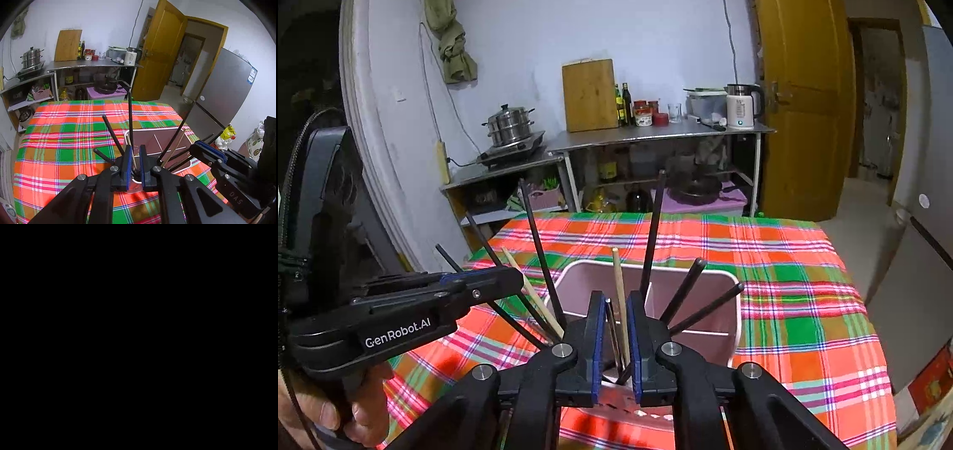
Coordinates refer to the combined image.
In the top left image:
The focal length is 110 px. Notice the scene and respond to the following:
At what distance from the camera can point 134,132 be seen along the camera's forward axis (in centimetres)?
20.9

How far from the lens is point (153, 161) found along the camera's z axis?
0.090 meters

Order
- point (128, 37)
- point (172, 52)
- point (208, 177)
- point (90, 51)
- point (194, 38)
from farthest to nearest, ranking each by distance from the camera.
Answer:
1. point (194, 38)
2. point (172, 52)
3. point (128, 37)
4. point (90, 51)
5. point (208, 177)

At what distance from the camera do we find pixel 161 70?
69.21 inches

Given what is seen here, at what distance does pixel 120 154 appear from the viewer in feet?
0.984

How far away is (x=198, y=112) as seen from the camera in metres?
1.112

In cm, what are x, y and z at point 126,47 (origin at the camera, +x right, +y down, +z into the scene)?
(-16.3, -119.6, 142.7)

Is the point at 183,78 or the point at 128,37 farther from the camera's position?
the point at 183,78

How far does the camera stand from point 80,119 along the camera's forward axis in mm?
369

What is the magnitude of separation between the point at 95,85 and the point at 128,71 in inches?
21.70

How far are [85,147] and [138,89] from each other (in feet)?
5.211

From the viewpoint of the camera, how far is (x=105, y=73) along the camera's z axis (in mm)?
1429

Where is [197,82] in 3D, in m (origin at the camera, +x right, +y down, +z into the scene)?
(1.684, -1.065, 2.485)

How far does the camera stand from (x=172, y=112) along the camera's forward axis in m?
0.589

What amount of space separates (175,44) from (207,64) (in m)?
1.304

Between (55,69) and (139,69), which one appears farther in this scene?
(139,69)

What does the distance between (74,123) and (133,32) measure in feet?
5.638
